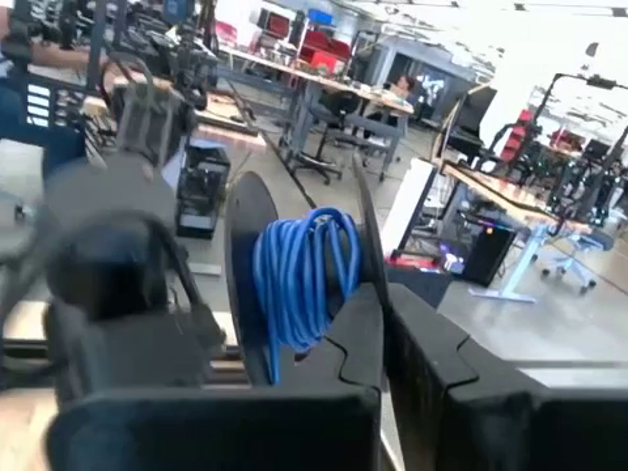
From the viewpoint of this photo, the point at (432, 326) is 3 inches away.
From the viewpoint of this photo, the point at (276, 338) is 5 inches away.
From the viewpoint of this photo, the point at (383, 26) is 210 inches away.
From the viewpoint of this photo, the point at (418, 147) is 212 inches away.
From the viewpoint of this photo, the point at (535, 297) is 141 inches away.
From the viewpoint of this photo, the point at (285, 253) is 5 inches away.
